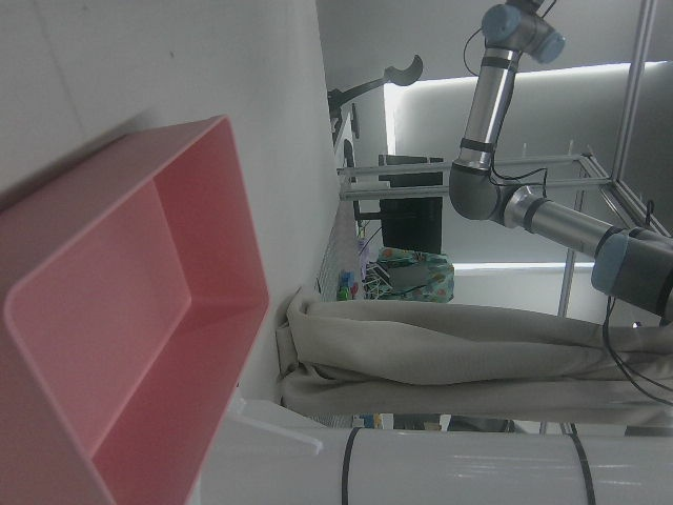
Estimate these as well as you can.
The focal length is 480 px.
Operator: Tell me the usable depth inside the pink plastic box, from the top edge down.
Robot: About 0.099 m.
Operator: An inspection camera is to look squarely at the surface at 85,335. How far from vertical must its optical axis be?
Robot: About 1 deg.
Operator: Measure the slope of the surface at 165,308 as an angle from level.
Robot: About 0 deg.
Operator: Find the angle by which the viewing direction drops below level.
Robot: About 10 deg.
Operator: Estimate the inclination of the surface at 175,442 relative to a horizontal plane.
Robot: About 89 deg.
